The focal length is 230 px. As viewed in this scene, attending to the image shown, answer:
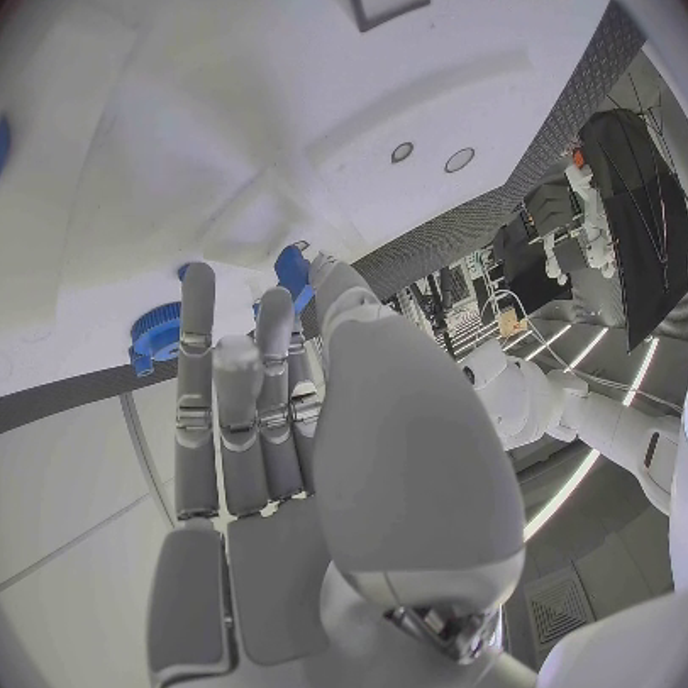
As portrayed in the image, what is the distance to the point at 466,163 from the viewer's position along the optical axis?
12.5 cm

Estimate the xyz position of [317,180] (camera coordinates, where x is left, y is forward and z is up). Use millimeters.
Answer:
(13, 107, 68)

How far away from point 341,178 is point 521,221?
256.0 centimetres

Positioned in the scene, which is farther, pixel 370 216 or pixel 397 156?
pixel 370 216

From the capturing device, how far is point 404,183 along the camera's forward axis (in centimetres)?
13.0

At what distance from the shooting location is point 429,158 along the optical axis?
0.111 meters

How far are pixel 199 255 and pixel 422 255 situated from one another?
0.340 m

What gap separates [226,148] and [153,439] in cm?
126.8

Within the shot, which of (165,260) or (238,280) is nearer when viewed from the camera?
(165,260)

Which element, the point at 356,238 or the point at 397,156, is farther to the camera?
the point at 356,238

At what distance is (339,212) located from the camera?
5.40 inches

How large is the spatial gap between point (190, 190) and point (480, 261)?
13.364 feet

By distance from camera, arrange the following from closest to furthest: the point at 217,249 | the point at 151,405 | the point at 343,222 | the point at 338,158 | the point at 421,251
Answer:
the point at 338,158 → the point at 217,249 → the point at 343,222 → the point at 421,251 → the point at 151,405

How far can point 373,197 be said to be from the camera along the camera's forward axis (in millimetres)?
133

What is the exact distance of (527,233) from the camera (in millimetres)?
1695

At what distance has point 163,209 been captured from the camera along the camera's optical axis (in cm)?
7.3

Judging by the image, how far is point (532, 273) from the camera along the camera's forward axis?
2161mm

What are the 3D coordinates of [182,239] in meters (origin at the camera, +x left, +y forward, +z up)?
(0.082, 0.095, 0.043)

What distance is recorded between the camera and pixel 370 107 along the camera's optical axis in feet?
0.250

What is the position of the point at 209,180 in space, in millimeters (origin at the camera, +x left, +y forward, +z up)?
(55, 76, 54)

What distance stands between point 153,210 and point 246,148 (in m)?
0.045

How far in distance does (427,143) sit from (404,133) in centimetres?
2.0

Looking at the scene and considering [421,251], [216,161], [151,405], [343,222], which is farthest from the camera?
[151,405]
